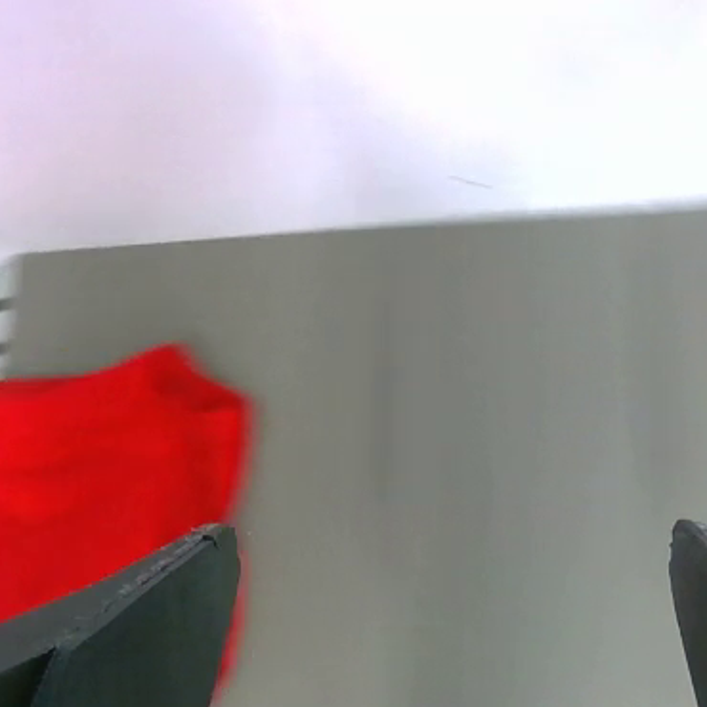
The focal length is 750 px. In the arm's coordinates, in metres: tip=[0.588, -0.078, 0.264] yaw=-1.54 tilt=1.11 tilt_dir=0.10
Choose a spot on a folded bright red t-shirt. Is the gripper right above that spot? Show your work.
Folded bright red t-shirt: pixel (16, 492)
Spot straight below the gripper: (518, 588)
Gap right in the picture: about -0.266 m
Gap up in the picture: about 0.051 m
Picture right, in the arm's axes = (cos(yaw), sin(yaw)) = (cos(-1.54), sin(-1.54)) = (0.031, -1.000)
Picture up, in the arm's axes = (-sin(yaw), cos(yaw)) = (1.000, 0.031)
Move = gap right * picture right + gap up * picture up = -0.266 * (0.031, -1.000) + 0.051 * (1.000, 0.031) = (0.043, 0.268) m
New position = tip + move = (0.588, -0.078) + (0.043, 0.268) = (0.631, 0.190) m
Length of the move = sqrt(0.043^2 + 0.268^2) = 0.271 m
Lined up (within 0.02 m)? 0.271 >= 0.02, so no
